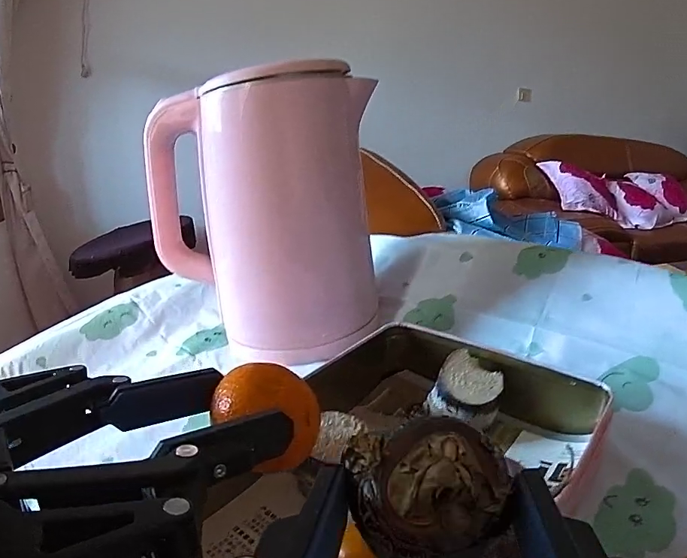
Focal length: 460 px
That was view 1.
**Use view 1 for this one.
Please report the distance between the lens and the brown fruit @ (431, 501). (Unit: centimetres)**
9

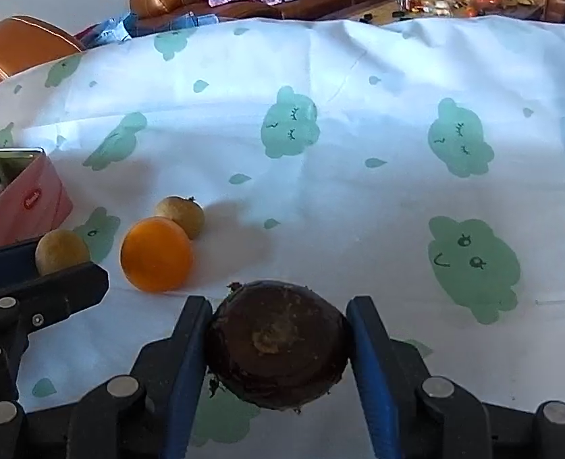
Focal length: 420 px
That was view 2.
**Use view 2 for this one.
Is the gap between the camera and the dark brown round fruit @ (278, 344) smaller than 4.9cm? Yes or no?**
no

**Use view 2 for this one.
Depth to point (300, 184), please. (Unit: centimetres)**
25

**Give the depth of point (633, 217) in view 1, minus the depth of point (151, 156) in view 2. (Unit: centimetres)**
184

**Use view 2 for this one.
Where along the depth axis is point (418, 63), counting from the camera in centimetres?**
27

